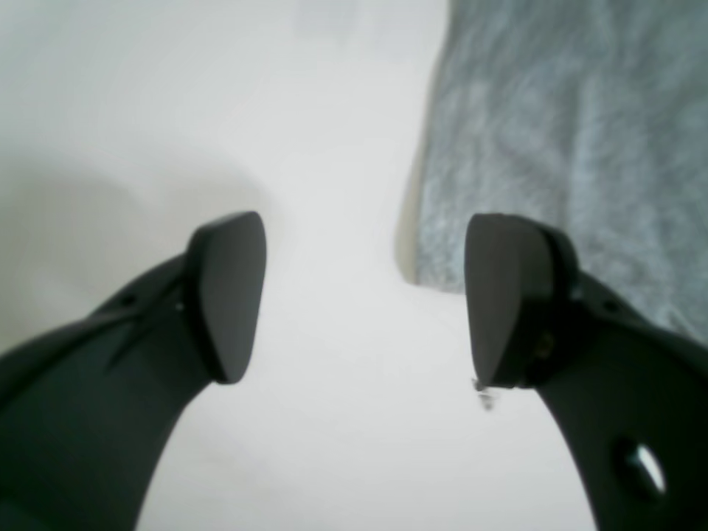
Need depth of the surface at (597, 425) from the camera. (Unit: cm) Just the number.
7.2
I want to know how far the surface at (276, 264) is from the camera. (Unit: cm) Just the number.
18.8
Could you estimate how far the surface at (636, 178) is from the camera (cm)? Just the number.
18.4
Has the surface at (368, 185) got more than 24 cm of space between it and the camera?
Nope
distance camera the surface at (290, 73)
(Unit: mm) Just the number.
204
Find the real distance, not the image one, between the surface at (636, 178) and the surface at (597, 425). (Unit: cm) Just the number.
15.9
